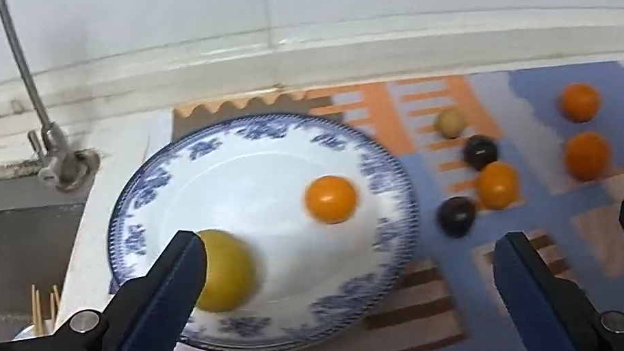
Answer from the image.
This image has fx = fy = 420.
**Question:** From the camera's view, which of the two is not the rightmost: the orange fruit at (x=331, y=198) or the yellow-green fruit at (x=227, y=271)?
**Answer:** the yellow-green fruit

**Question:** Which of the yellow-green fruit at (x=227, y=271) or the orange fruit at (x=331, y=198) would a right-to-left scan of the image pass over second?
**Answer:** the yellow-green fruit

